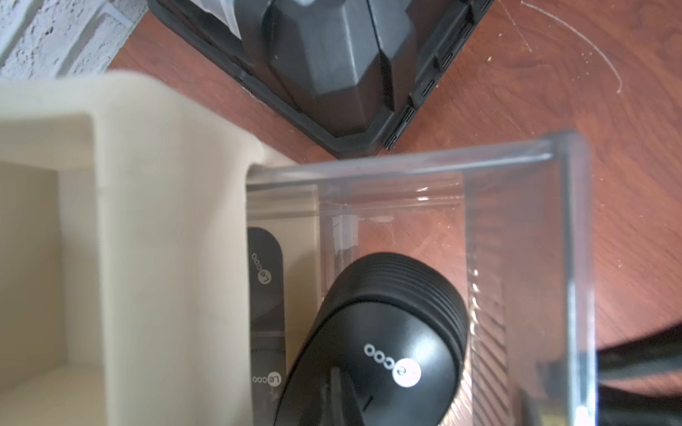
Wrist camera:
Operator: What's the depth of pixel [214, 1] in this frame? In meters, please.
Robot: 0.128 meters
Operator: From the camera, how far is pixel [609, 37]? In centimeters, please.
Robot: 25.9 centimeters
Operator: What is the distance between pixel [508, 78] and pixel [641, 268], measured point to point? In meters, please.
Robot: 0.200 meters
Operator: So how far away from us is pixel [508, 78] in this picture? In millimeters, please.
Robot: 271 millimeters
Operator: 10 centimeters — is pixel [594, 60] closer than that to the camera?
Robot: nope
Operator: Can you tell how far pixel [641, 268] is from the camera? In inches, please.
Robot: 9.9 inches
